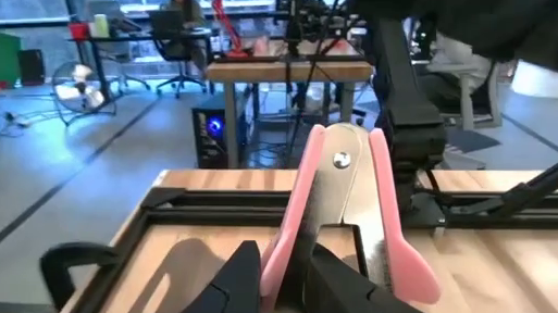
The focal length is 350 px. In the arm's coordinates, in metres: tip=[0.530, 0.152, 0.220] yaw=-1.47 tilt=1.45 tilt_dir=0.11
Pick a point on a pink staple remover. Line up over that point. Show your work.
Pink staple remover: at (347, 209)
Where the gripper would land: (288, 257)
Error right in the image ≈ 0.017 m
Error up in the image ≈ -0.001 m
Image right, in the arm's axes = (cos(yaw), sin(yaw)) = (cos(-1.47), sin(-1.47)) = (0.101, -0.995)
Image up, in the arm's axes = (-sin(yaw), cos(yaw)) = (0.995, 0.101)
Move = error right × image right + error up × image up = 0.017 × (0.101, -0.995) + (-0.001) × (0.995, 0.101) = (0.001, -0.017) m
Goal = tip + move = (0.530, 0.152) + (0.001, -0.017) = (0.531, 0.135) m
Distance to move = √(0.001² + (-0.017)²) = 0.017 m
Lined up before moving (within 0.02 m)? 0.017 < 0.02, so yes
